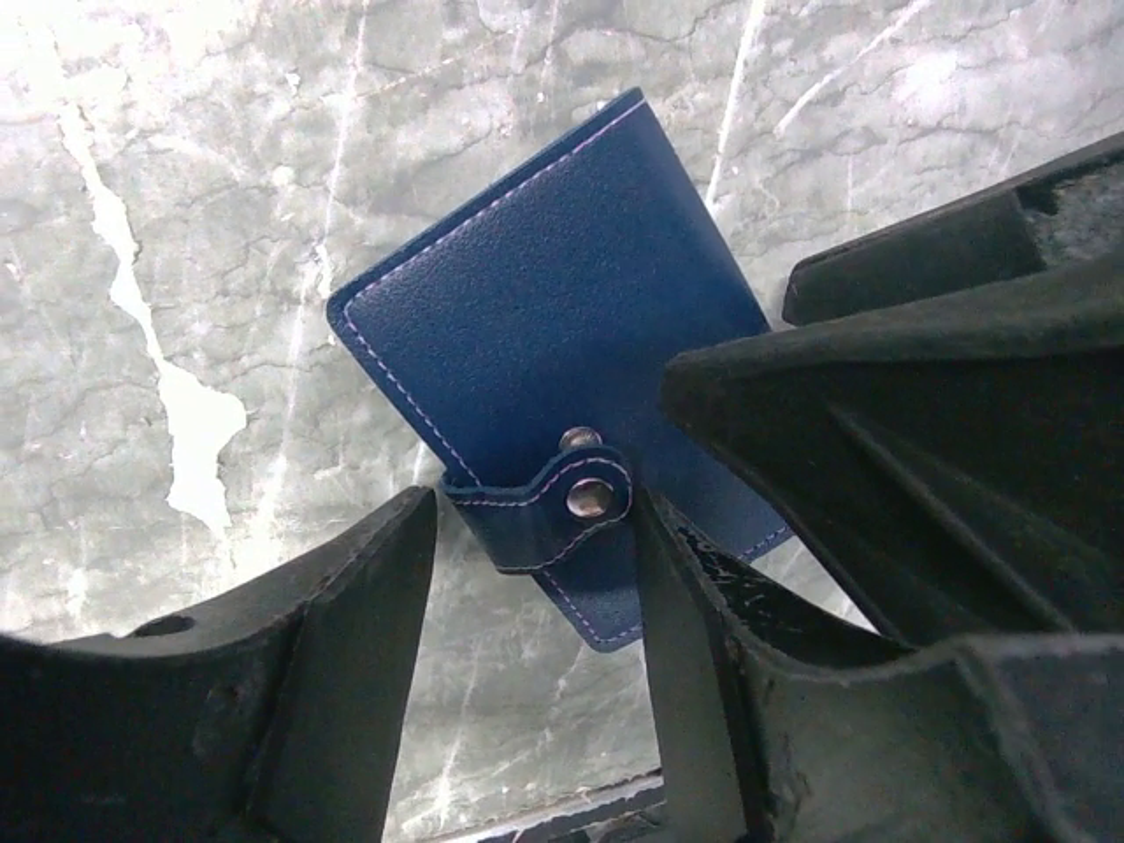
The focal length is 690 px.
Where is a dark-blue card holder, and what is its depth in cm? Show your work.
Location: (520, 325)
Edge pixels: (445, 491), (747, 287)
Apparent span = sqrt((747 - 445)^2 + (491 - 287)^2) = 364 px
Physical span: about 7.5 cm
Distance from the camera = focal length * physical span / apparent span = 690 * 7.5 / 364 = 14.2 cm
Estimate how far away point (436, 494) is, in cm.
16.0
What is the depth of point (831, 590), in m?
0.19
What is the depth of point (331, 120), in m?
0.13
